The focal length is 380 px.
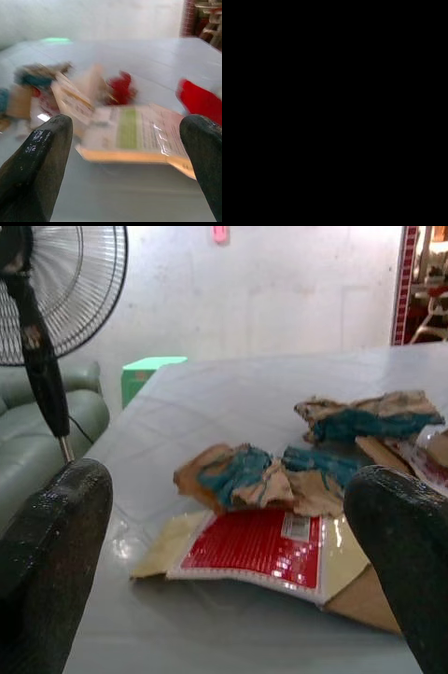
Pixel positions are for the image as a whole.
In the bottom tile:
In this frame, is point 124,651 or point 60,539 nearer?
point 60,539

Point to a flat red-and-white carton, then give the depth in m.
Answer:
[249, 553], 0.227 m

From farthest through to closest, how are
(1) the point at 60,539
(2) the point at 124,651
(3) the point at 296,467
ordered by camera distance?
(3) the point at 296,467
(2) the point at 124,651
(1) the point at 60,539

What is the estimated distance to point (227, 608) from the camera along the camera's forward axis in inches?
8.33

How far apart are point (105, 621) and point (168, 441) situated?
265mm

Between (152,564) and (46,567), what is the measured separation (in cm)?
18.8

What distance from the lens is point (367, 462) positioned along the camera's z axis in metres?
0.334

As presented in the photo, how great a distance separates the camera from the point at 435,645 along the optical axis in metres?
0.072

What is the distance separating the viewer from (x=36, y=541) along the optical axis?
0.205 ft

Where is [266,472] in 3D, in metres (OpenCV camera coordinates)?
(0.029, 0.015, 0.265)

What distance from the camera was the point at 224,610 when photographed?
0.211 m

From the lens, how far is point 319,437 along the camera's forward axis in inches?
14.89

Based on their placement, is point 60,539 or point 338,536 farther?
point 338,536

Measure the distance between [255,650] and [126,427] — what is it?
1.247 ft

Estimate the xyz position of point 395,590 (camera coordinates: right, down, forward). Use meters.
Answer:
(0.037, 0.030, 0.084)

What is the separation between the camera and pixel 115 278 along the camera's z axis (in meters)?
0.683

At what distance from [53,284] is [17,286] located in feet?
0.199

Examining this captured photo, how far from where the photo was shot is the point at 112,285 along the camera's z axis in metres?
0.686
